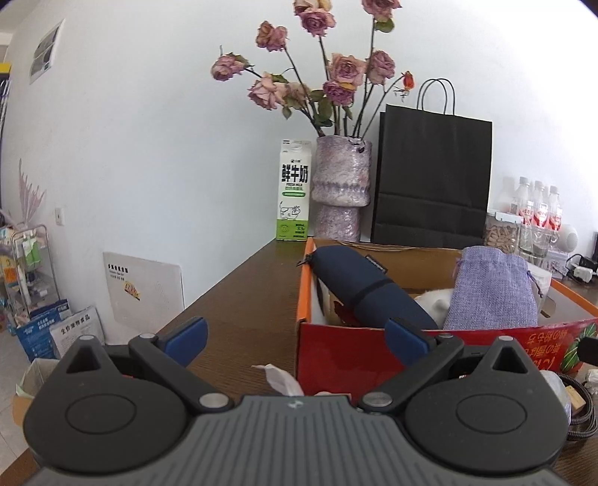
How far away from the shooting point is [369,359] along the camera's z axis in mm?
163

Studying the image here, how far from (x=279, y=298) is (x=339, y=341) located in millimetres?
204

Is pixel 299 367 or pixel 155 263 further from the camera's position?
pixel 155 263

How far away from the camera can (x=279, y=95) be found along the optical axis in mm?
468

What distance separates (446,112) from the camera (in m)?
0.57

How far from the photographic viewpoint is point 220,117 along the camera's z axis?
0.71 meters

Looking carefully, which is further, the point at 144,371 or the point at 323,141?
the point at 323,141

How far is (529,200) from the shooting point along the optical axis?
52.5 cm

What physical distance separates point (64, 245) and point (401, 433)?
5.068 feet

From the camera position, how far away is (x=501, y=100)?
517 millimetres

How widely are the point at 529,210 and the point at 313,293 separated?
659 millimetres

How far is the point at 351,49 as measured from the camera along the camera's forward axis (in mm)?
584

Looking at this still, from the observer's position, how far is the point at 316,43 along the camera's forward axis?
1.970ft

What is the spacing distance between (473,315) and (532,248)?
1.573 ft

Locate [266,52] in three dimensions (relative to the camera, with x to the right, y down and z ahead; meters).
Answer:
(-0.085, -0.553, 0.634)

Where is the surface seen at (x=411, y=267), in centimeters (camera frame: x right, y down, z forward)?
(16.3, 2.4, 37.5)

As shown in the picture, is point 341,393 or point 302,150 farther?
point 302,150
